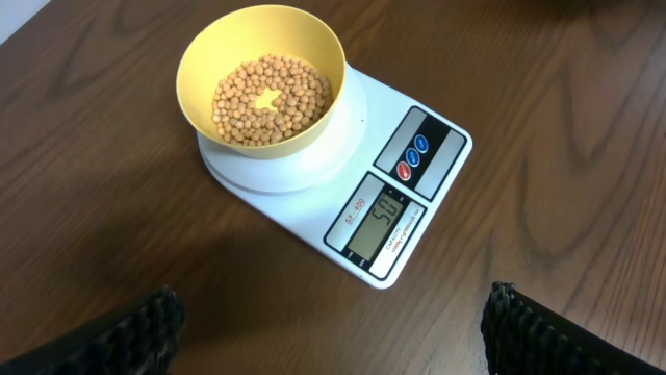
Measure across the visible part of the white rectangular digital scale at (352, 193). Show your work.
True size ≈ 15.0 cm
Edge pixels: (284, 227), (376, 80)
Size in the image = √((376 - 284)² + (227 - 80)²) = 173 px
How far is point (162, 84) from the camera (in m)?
0.335
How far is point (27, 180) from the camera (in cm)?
30.3
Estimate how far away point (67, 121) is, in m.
0.325
